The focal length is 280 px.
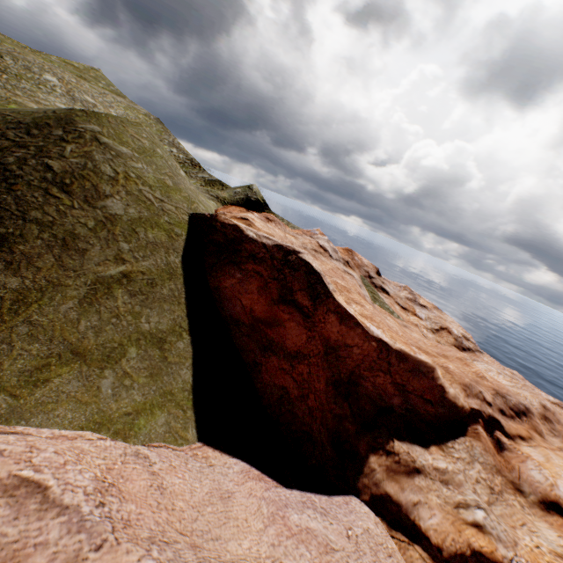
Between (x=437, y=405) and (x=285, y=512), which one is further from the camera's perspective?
(x=437, y=405)

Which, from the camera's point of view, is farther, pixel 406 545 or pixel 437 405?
pixel 437 405

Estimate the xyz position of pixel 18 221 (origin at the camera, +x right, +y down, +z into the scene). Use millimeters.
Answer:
(-13293, -3040, 14203)

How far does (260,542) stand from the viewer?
35.1ft

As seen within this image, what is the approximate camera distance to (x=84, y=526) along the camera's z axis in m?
8.05

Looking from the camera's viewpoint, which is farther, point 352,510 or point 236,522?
point 352,510

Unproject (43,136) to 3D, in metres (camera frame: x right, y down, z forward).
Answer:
(-15.19, -9.24, 17.97)

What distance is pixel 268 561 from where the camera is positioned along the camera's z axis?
10.1 m

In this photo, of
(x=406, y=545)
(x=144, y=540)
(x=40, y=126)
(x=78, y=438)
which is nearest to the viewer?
(x=144, y=540)

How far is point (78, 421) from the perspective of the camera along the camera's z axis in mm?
11539

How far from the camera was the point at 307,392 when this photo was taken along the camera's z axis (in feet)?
56.7

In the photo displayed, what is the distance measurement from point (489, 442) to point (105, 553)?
23.7 m

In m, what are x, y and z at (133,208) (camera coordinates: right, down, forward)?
(-9.63, -4.77, 18.28)

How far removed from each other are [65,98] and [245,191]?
85.9 ft

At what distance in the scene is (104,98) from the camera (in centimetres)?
4659

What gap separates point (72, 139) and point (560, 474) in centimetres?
4044

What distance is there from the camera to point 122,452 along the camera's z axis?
11.6 metres

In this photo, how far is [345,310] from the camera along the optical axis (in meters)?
18.0

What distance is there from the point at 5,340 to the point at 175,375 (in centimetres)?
726

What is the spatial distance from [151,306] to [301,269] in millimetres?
9519

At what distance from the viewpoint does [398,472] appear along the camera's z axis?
16.2 meters

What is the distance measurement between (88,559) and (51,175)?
18.1 metres

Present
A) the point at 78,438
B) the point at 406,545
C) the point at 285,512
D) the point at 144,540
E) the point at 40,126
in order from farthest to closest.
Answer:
the point at 40,126
the point at 406,545
the point at 285,512
the point at 78,438
the point at 144,540
